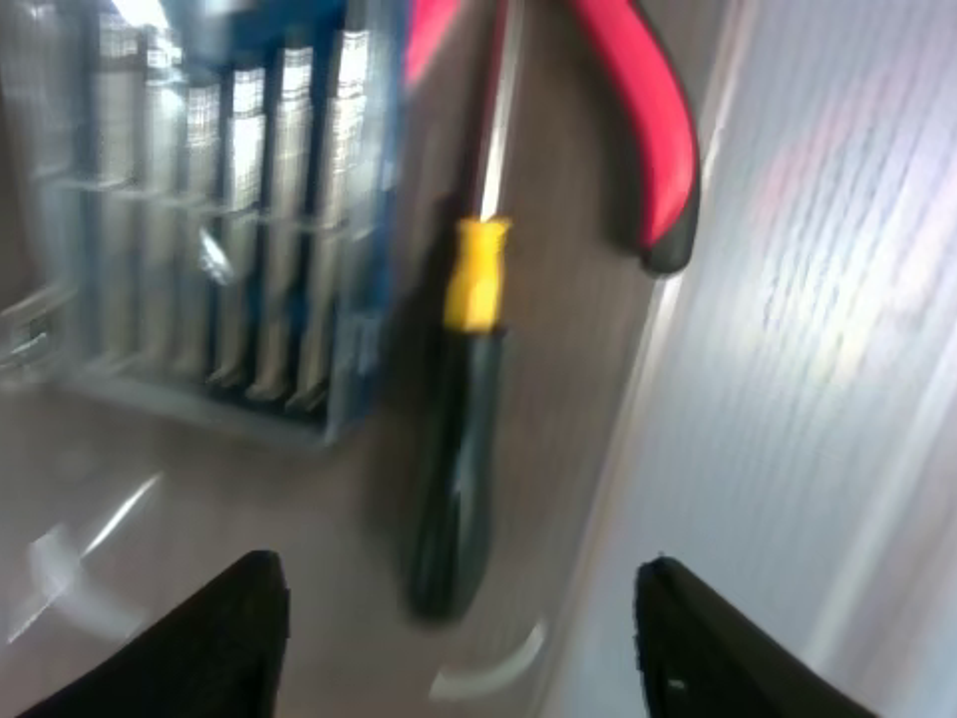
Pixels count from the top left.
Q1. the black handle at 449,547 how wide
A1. Approx. 1.6 centimetres.

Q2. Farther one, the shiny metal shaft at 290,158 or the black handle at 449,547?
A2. The black handle.

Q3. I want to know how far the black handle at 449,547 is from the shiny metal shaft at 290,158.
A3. Approx. 10.2 centimetres.

